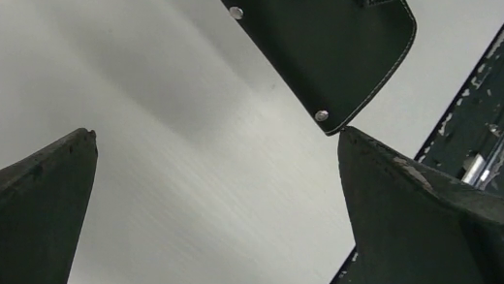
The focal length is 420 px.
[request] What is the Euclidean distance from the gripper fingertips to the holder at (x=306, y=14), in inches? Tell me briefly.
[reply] Distance from the fingertips to the holder at (x=306, y=14): 3 inches.
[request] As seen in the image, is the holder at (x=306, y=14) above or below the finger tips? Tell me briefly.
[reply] In the image, the holder at (x=306, y=14) is above the finger tips.
